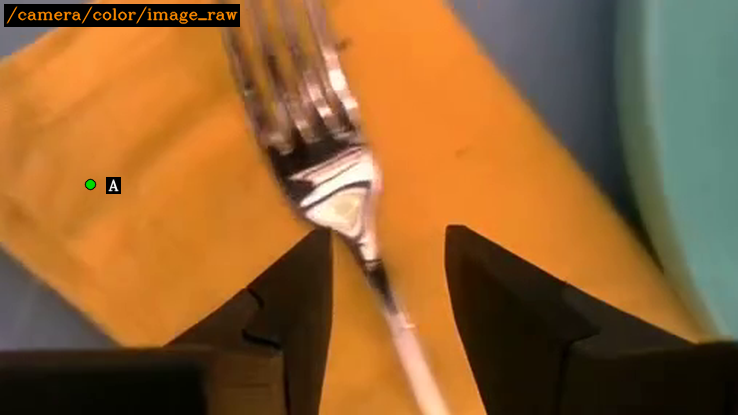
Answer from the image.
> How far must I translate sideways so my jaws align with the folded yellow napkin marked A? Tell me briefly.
Maybe 70 millimetres left.
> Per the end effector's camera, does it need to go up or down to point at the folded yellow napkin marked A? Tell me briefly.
Shift up, then it points at the folded yellow napkin marked A.
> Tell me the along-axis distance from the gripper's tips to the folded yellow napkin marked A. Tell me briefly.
About 6 millimetres.
